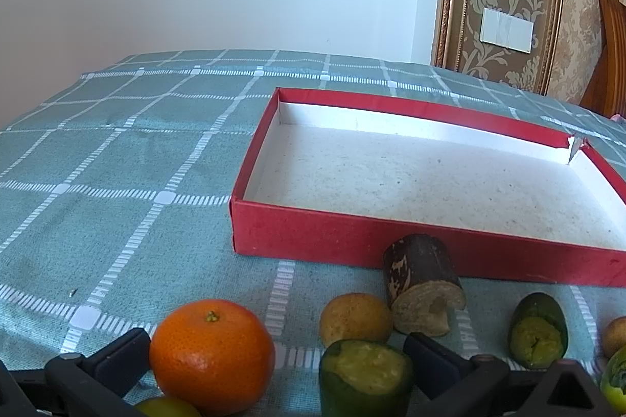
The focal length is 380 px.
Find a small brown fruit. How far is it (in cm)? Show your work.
Pixel: (363, 316)
Edges: (320, 322), (391, 315)
Size in pixels = √((391 - 320)² + (322 - 315)²) = 71 px
Real size ≈ 2.8 cm
Depth = focal length × real size / size in pixels = 380 × 2.8 / 71 = 15.0 cm
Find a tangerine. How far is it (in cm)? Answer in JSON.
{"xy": [210, 351], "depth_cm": 11.5}
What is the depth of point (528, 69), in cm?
77.9
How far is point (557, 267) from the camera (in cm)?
17.2
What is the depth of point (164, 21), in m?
0.72
